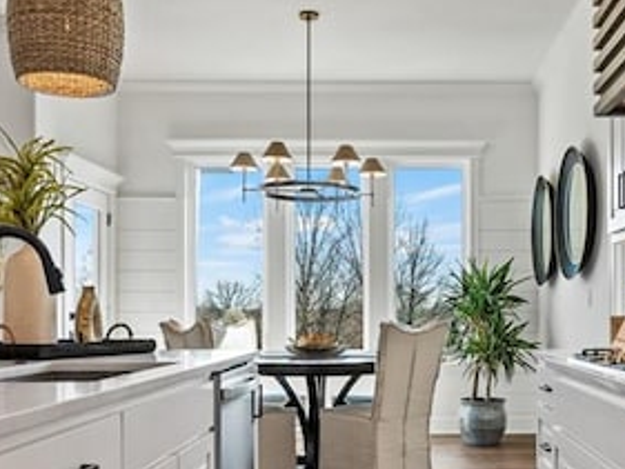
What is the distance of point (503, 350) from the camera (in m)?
6.09

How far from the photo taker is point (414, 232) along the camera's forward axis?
697cm

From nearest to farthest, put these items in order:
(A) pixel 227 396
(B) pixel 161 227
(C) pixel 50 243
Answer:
(A) pixel 227 396, (C) pixel 50 243, (B) pixel 161 227

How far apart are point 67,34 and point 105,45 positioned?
12 cm

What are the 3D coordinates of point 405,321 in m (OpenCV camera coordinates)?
(0.79, 0.73, 6.88)

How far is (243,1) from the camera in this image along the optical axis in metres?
5.28

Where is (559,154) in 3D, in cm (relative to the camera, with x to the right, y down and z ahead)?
(179, -58, 589)

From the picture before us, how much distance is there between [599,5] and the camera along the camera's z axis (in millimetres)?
2756

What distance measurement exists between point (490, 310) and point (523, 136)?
1607 millimetres

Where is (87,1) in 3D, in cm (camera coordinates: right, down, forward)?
(-62, -64, 246)

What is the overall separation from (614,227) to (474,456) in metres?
2.79

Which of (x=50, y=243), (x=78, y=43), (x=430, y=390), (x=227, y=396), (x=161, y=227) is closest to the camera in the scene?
(x=78, y=43)

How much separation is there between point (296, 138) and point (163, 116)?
1122mm

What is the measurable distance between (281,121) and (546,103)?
2.18 m

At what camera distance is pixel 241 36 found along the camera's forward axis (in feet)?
19.5

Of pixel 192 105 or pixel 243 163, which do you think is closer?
pixel 243 163

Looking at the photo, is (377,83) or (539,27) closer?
(539,27)

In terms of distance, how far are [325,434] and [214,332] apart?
1680 millimetres

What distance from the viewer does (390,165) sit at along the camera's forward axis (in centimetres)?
699

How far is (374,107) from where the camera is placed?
698 centimetres

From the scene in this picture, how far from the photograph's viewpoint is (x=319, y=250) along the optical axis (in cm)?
699

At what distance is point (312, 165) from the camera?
7.05 m
